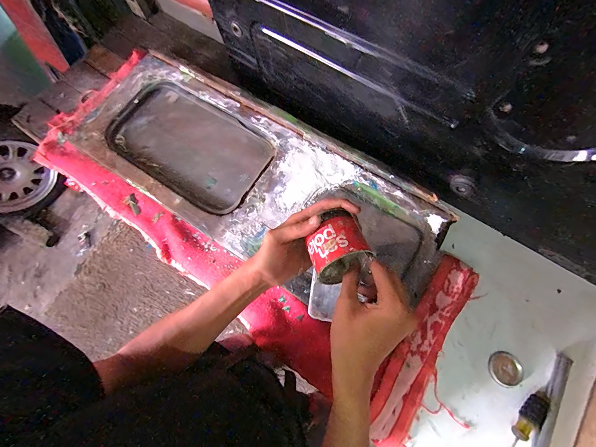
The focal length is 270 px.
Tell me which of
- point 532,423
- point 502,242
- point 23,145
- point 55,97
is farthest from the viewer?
point 23,145

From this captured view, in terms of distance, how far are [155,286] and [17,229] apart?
0.859 m

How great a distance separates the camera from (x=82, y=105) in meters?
0.862

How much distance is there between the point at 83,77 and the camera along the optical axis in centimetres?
94.3

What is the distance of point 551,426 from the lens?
56.0cm

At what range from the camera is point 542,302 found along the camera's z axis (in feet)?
2.152

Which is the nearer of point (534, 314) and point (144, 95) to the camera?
point (534, 314)

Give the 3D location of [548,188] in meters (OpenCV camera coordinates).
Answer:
(0.576, -0.080, 0.628)

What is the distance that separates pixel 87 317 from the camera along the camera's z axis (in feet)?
4.438

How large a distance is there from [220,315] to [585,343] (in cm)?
80.6

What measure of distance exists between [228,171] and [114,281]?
107.1cm

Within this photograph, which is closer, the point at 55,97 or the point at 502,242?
the point at 502,242

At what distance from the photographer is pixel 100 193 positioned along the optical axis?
0.778m

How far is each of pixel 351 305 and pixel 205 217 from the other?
0.488m

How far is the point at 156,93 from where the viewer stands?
2.611 ft

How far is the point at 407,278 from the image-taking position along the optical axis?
606mm

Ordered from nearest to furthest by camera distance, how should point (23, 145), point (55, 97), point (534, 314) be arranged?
point (534, 314), point (55, 97), point (23, 145)

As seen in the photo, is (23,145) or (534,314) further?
(23,145)

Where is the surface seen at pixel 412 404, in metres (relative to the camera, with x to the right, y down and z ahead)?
(0.249, 0.394, 0.594)

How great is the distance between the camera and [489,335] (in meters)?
0.633

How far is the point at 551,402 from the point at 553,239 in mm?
362

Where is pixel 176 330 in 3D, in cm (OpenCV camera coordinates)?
(-15.7, 13.8, 35.4)

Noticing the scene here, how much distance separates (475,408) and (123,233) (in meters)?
1.574
